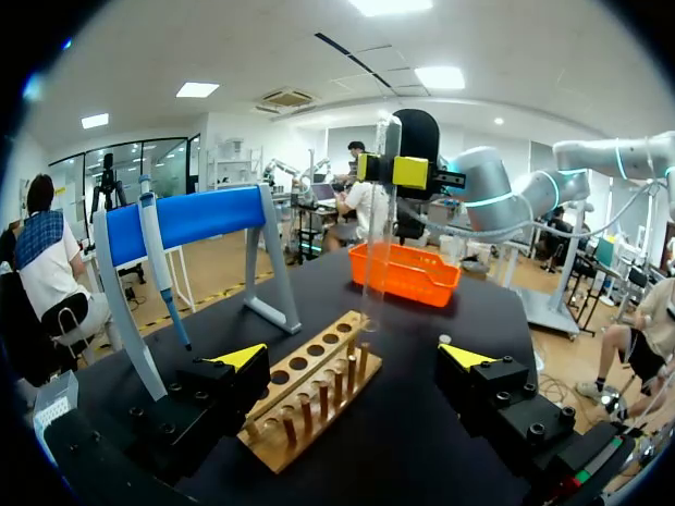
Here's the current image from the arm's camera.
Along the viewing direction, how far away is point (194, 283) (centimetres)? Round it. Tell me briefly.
The camera sees point (194, 283) at a depth of 217 cm.

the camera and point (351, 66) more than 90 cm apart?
Yes

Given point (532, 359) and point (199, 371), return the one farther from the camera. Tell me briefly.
Of point (532, 359) and point (199, 371), the camera is farther from point (532, 359).

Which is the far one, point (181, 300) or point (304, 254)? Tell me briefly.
As for point (181, 300) and point (304, 254), the farther away is point (304, 254).

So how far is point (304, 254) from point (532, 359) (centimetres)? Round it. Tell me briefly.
Measured in 3D, the distance from point (304, 254) to point (532, 359) is 264 cm.

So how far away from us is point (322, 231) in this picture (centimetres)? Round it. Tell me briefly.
Point (322, 231) appears at a camera distance of 303 cm.

